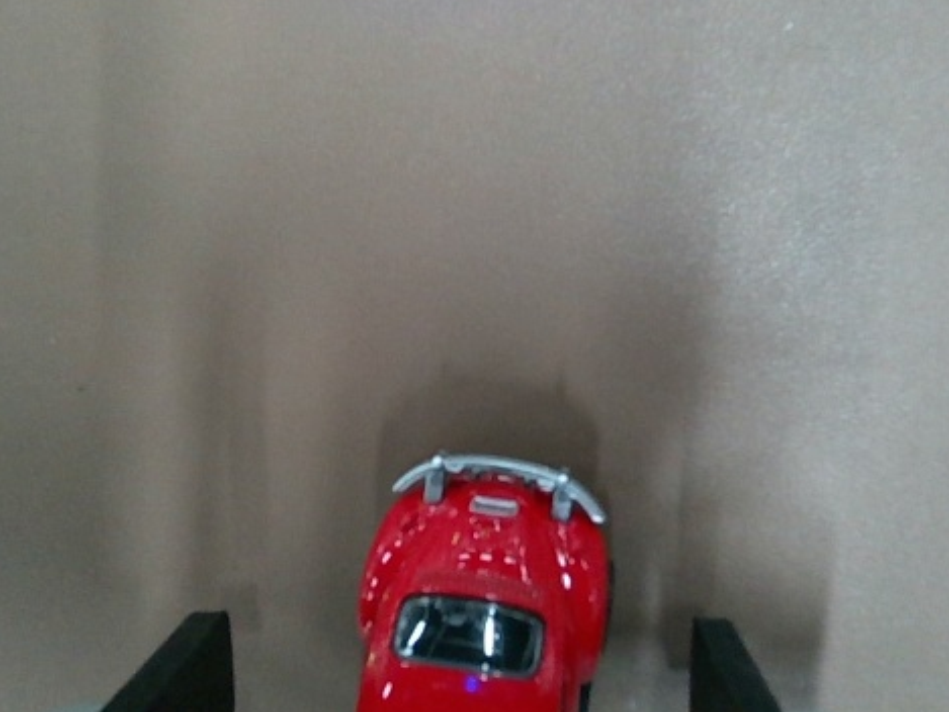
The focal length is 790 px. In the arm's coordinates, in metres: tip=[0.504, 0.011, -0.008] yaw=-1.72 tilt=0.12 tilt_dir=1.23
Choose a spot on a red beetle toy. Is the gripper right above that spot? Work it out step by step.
Red beetle toy: at (474, 658)
Going straight down, the gripper lands at: (469, 638)
Gap right in the picture: about 0.008 m
Gap up in the picture: about 0.016 m, ignoring height (the point only appears below the landing spot because of the viewpoint)
Picture right, in the arm's axes = (cos(yaw), sin(yaw)) = (cos(-1.72), sin(-1.72)) = (-0.149, -0.989)
Picture up, in the arm's axes = (-sin(yaw), cos(yaw)) = (0.989, -0.149)
Move = gap right * picture right + gap up * picture up = 0.008 * (-0.149, -0.989) + 0.016 * (0.989, -0.149) = (0.015, -0.010) m
Goal = tip + move = (0.504, 0.011) + (0.015, -0.010) = (0.519, 0.001) m
Distance to move = sqrt(0.015^2 + (-0.010)^2) = 0.018 m
Lined up (within 0.02 m)? 0.018 < 0.02, so yes
